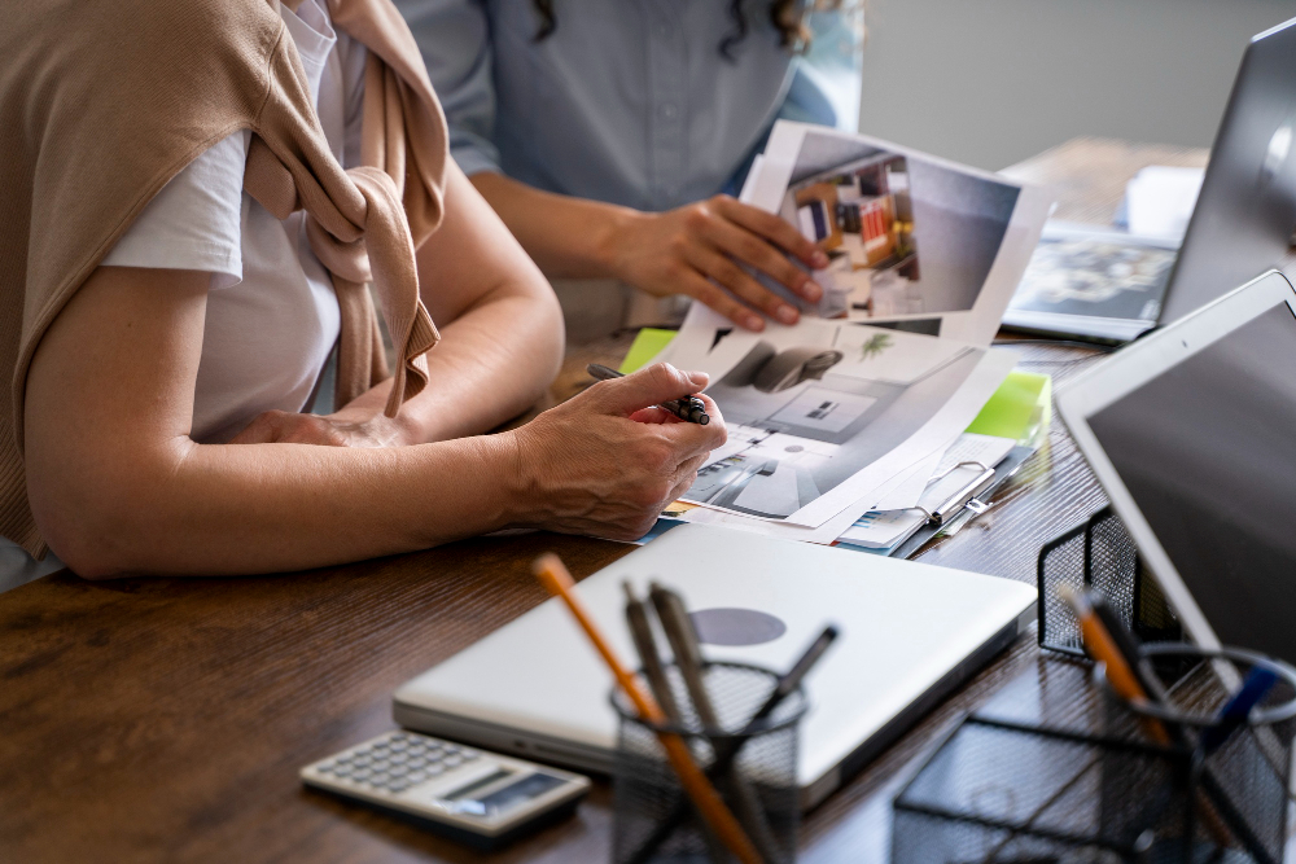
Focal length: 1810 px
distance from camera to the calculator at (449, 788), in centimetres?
91.8 cm.
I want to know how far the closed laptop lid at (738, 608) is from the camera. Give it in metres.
1.059 m.
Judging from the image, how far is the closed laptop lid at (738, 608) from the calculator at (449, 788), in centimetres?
22.2 cm.
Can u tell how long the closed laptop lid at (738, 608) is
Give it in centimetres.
36.7 cm.
